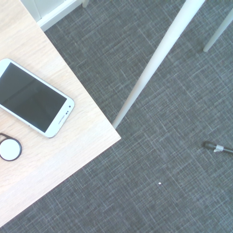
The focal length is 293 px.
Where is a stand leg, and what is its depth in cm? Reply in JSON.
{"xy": [152, 65], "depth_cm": 56.6}
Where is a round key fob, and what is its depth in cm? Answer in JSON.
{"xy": [10, 147], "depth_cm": 46.9}
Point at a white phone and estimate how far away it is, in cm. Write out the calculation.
Location: (28, 96)
Edges: (15, 116), (39, 79)
Size in pixels = √((39 − 15)² + (116 − 79)²) = 44 px
Actual size ≈ 7.2 cm
Distance = focal length × actual size ÷ size in pixels = 293 × 7.2 ÷ 44 = 47.9 cm
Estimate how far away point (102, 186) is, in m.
1.196
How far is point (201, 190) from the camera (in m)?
1.196
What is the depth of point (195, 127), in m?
1.220
